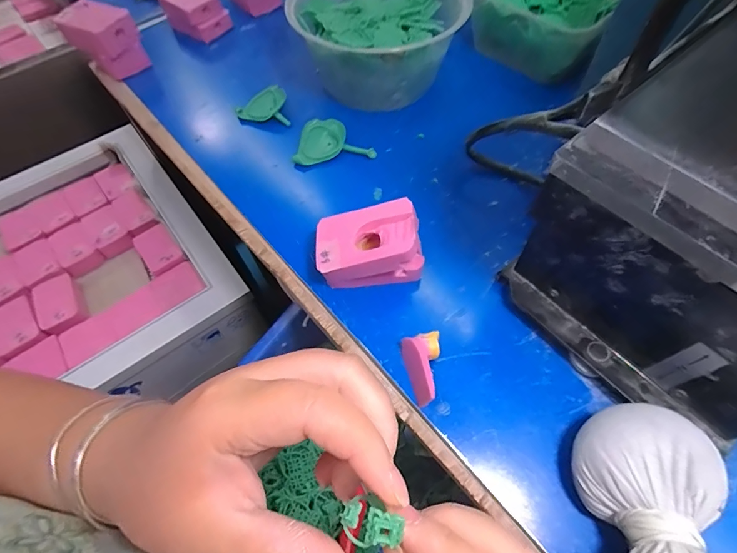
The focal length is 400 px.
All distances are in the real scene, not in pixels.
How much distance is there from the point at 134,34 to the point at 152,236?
0.255 metres

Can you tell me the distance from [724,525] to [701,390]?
7.3cm

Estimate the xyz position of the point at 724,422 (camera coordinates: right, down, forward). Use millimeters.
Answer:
(189, 78, 212)

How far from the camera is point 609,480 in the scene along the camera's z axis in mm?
195

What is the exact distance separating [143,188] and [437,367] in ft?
1.750

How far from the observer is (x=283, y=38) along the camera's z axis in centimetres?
48.2

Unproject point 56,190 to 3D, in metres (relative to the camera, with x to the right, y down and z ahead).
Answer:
(-0.472, -0.130, 0.603)

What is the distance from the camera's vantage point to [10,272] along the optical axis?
1.712 feet

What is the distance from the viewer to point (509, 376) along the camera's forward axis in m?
0.258

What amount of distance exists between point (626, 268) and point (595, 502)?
0.120 metres

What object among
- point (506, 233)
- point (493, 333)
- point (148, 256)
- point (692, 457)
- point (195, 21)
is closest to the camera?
point (692, 457)

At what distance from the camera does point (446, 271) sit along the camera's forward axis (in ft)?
0.990

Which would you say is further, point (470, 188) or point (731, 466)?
point (470, 188)

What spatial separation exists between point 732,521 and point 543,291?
0.153 metres

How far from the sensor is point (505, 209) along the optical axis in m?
0.331

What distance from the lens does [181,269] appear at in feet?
1.765

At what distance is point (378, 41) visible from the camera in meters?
0.336

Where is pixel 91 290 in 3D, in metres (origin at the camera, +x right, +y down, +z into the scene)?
(-0.363, 0.018, 0.523)

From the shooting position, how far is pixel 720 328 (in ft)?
0.583

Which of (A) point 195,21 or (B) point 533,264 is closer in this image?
(B) point 533,264

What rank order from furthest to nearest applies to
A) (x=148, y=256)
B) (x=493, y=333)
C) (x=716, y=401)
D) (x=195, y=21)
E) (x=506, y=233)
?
(x=148, y=256)
(x=195, y=21)
(x=506, y=233)
(x=493, y=333)
(x=716, y=401)

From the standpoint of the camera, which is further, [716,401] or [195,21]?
[195,21]

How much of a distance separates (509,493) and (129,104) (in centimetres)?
48.6
